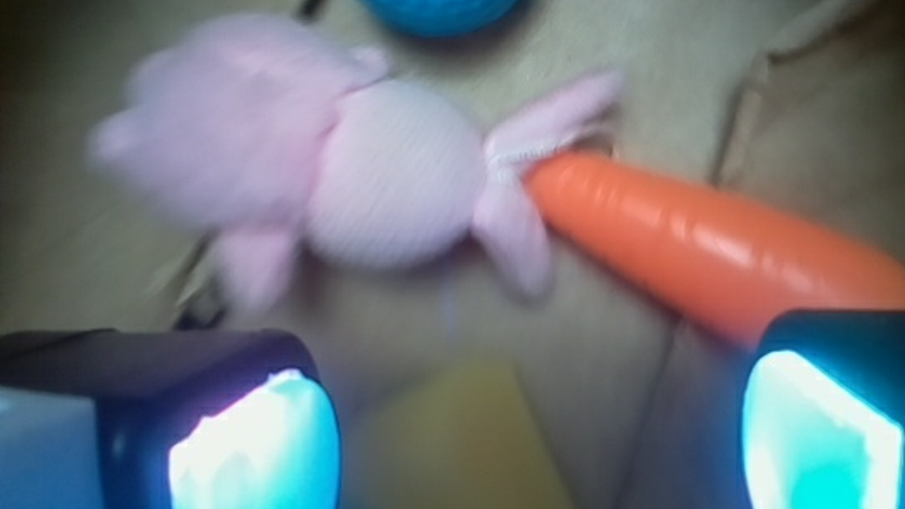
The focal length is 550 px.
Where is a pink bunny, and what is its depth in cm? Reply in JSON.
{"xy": [273, 139], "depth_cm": 9.0}
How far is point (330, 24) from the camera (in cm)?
12.7
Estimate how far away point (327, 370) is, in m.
0.125
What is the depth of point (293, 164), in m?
0.091
